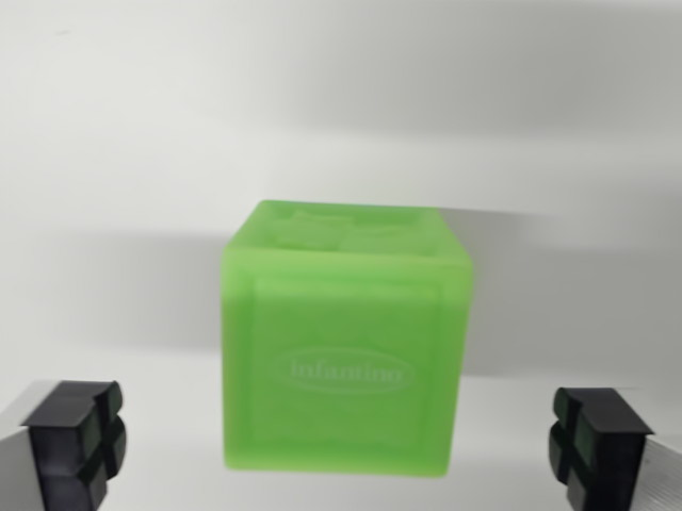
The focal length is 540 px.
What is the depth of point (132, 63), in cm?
14.5
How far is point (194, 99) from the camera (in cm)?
14.8
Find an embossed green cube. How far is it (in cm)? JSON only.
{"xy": [346, 298], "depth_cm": 10.8}
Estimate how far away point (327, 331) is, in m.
0.111
